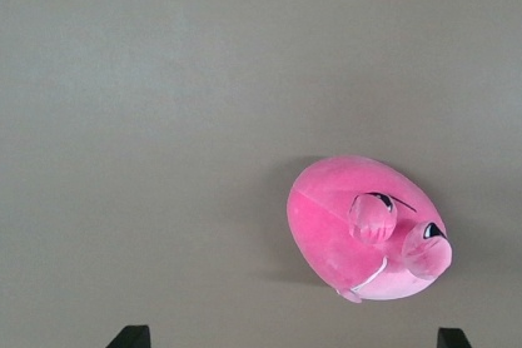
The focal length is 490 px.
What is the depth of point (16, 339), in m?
0.613
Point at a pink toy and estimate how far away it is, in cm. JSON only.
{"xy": [366, 245], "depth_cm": 46.1}
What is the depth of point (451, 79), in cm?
61.2
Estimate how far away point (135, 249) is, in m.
0.611
